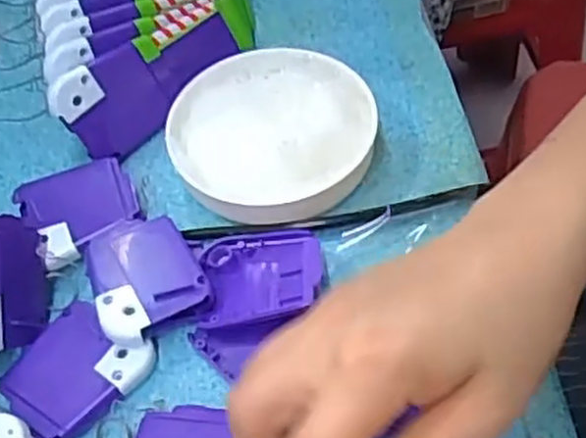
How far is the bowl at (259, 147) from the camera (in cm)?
40.0
